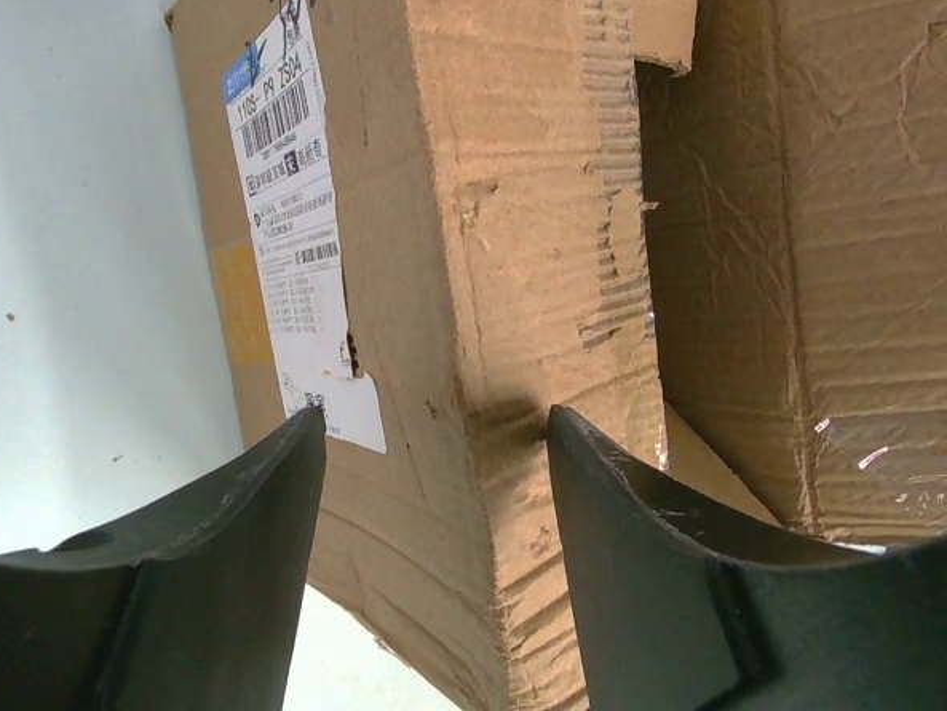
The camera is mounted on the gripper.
**Question:** Would you need to slide right to line up with the white label at pixel (x=293, y=216)? True or false?
**Answer:** false

